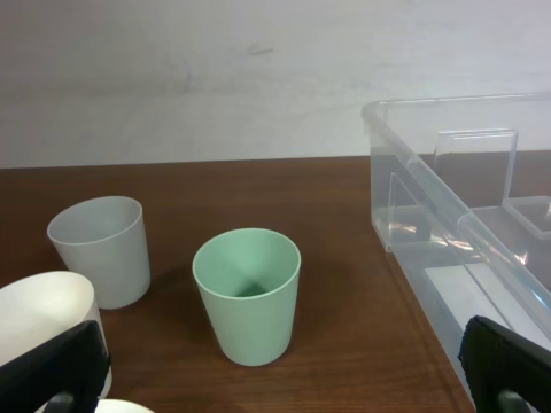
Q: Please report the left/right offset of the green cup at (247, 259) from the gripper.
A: Measured sideways from the fingers, the position of the green cup at (247, 259) is 3.3 cm to the left.
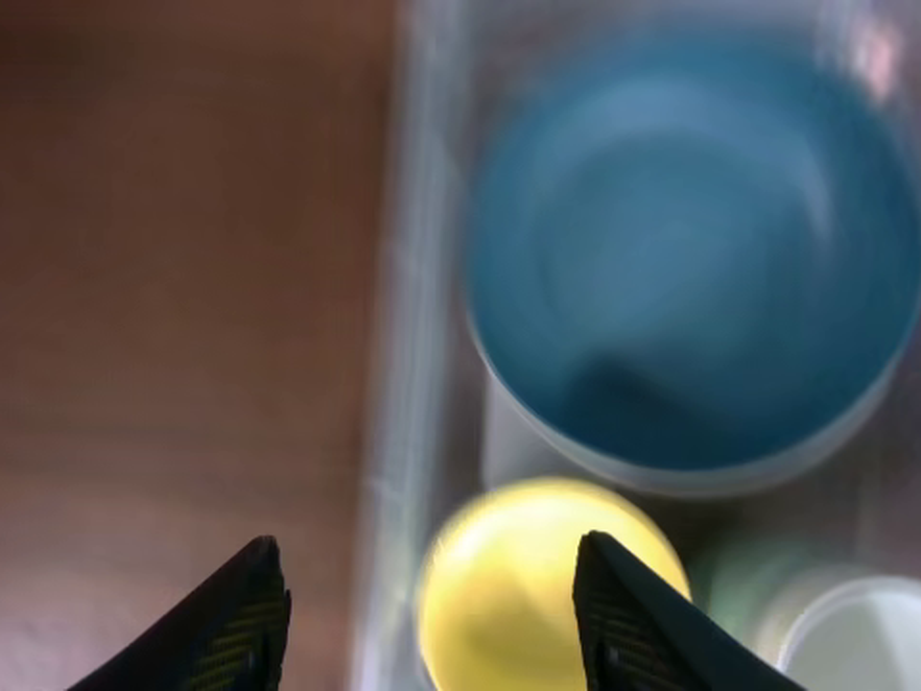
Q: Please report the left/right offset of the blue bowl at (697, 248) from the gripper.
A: Measured sideways from the fingers, the position of the blue bowl at (697, 248) is 13.8 cm to the right.
